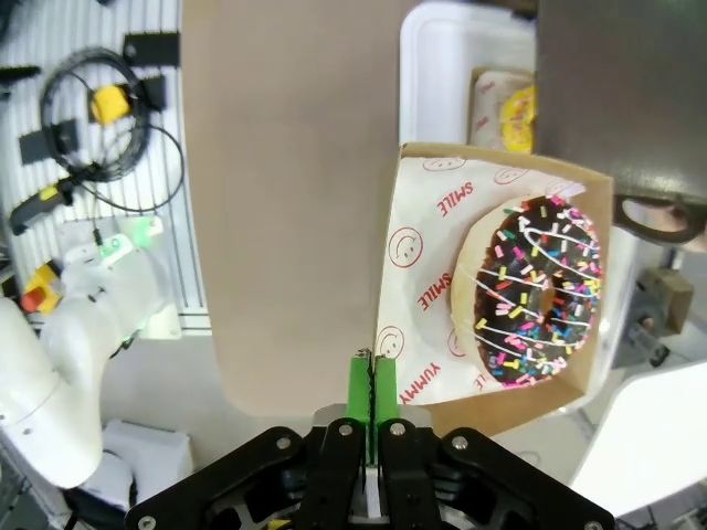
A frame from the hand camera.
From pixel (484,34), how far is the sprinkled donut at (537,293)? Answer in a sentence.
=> Measured point to point, pixel (484,34) and the sprinkled donut at (537,293) are 36.0 centimetres apart.
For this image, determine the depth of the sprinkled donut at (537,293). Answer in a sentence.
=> From the lens, the sprinkled donut at (537,293) is about 16.7 centimetres away.
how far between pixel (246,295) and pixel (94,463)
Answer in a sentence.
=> distance from pixel (246,295) to pixel (94,463) is roughly 30.3 centimetres
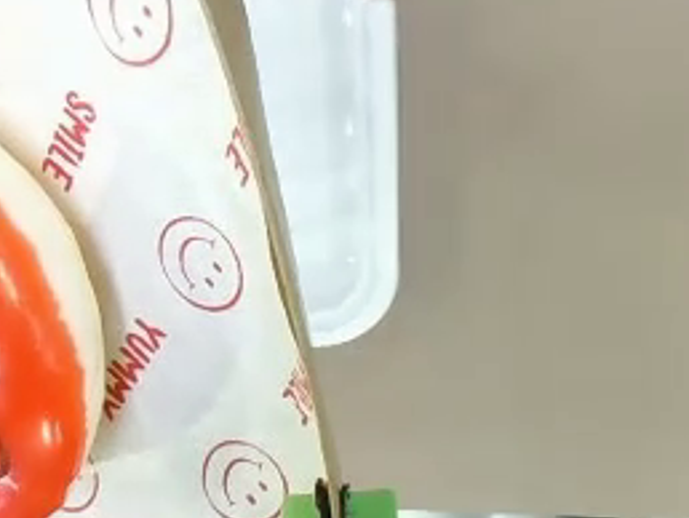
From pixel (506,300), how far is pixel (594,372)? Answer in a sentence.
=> Measured point to point, pixel (506,300) and pixel (594,372) are 6.8 centimetres apart.
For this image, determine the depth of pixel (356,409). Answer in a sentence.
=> From the lens, pixel (356,409) is about 54.8 centimetres away.
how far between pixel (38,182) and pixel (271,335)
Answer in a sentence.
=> distance from pixel (38,182) to pixel (271,335) is roughly 4.9 centimetres
